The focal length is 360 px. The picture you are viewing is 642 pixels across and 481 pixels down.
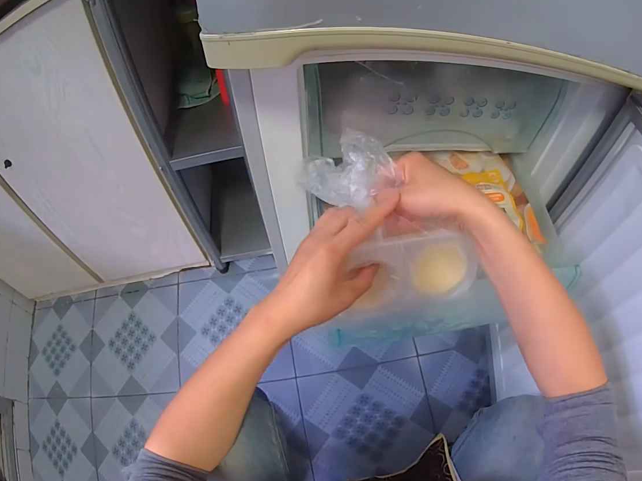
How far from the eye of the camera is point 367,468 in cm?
64.8

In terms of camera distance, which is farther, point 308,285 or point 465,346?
point 465,346

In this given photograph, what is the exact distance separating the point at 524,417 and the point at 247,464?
37.0 cm

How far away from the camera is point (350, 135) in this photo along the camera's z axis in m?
0.36

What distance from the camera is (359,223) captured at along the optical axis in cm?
31.6

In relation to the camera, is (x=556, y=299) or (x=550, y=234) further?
(x=550, y=234)

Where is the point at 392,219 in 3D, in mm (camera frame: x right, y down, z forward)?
(73, -22, 356)

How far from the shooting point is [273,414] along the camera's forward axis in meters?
0.40

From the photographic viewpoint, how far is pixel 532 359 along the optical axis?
26.7cm

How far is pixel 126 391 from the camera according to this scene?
753 millimetres

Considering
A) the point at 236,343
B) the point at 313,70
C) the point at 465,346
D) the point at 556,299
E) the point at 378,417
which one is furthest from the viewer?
the point at 465,346

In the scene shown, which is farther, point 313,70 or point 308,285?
point 313,70

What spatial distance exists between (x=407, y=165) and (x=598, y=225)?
0.957ft

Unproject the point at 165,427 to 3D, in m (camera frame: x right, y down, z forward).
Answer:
(-0.159, 0.176, 0.287)

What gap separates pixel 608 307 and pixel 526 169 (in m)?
0.28

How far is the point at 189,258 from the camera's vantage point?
846mm

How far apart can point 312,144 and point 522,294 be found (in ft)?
1.04

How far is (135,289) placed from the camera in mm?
896

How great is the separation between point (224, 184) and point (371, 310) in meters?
0.70

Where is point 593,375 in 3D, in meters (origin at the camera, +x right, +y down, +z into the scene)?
(0.243, 0.116, 0.230)

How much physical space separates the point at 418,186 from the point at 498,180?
28.0 cm

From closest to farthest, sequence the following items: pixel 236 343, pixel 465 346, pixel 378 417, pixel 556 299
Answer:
pixel 556 299
pixel 236 343
pixel 378 417
pixel 465 346

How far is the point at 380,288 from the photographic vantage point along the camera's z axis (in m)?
0.36
